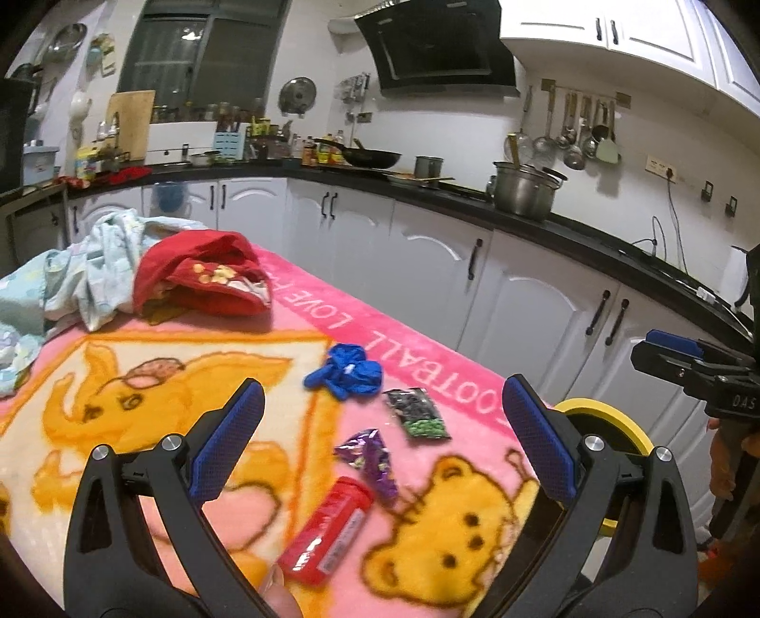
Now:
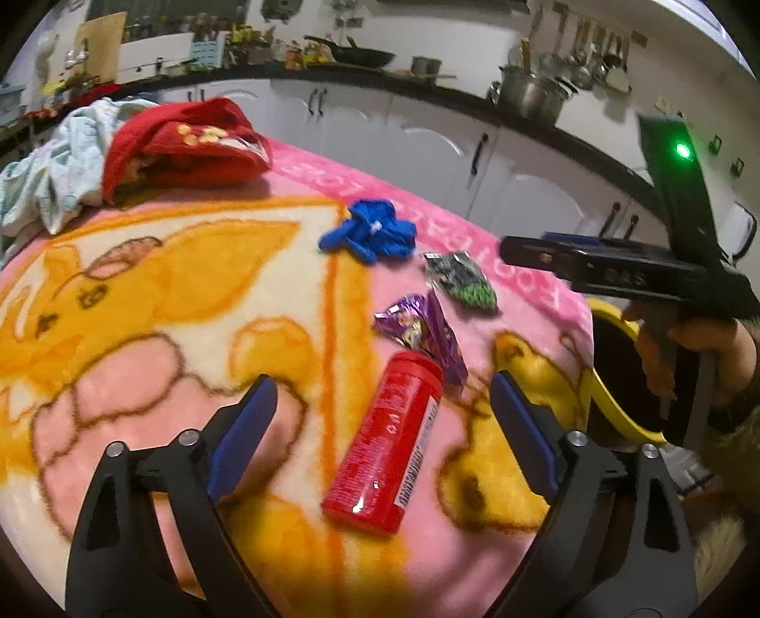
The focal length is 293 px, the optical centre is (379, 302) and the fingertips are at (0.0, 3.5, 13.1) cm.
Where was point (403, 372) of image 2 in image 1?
[340, 491]
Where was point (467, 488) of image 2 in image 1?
[384, 570]
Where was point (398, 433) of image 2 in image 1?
[325, 529]
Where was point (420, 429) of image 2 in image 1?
[344, 528]
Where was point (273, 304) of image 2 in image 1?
[265, 431]
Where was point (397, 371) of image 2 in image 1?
[336, 490]
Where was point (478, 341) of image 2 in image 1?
[420, 463]
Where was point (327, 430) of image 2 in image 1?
[291, 521]
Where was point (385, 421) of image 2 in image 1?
[320, 521]
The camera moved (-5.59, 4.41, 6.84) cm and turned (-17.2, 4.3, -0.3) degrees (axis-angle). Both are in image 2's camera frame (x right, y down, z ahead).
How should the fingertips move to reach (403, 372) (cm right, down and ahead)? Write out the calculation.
Match in image 1: (340, 491)
Lens distortion: too large to triangulate
Depth by eye ≈ 14.2 cm
Right of the camera = (x − centre x) × depth ÷ focal length = (403 − 379) × 14.2 ÷ 293 = 1.2 cm
Down from the camera = (y − centre y) × depth ÷ focal length = (372 − 302) × 14.2 ÷ 293 = 3.4 cm
Offset = (right, down, depth) − fingertips = (1.2, 3.4, 14.2) − (0.0, 3.5, 13.1) = (1.2, -0.1, 1.1) cm
Would closing now pinch that exact spot? maybe
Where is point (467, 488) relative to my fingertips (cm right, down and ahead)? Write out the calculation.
Match in image 1: (384, 570)
Lens distortion: too large to triangulate
Depth by eye ≈ 12.5 cm
Right of the camera ≈ 4.5 cm
Down from the camera ≈ 9.7 cm
Offset = (right, down, depth) − fingertips = (4.5, 9.7, 12.5) − (0.0, 3.5, 13.1) = (4.5, 6.2, -0.6) cm
Would closing now pinch that exact spot? no
